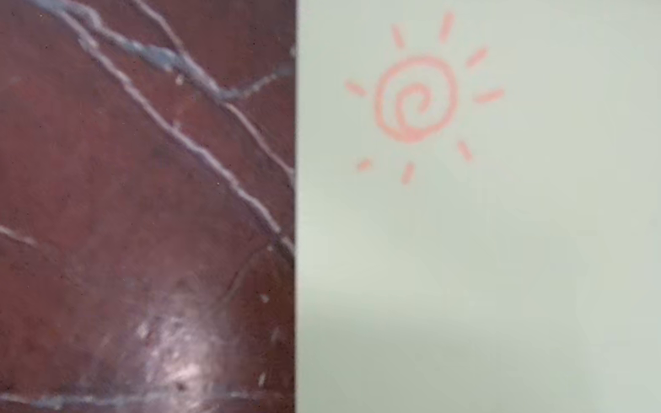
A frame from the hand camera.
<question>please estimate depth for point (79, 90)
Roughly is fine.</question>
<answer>10 cm</answer>
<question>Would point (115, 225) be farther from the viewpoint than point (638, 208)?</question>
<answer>Yes</answer>
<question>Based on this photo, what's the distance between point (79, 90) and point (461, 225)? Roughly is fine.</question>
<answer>6 cm</answer>
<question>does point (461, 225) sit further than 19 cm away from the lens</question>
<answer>No</answer>
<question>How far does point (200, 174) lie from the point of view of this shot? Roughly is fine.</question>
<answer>10 cm</answer>
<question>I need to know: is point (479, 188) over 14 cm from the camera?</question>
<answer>No</answer>
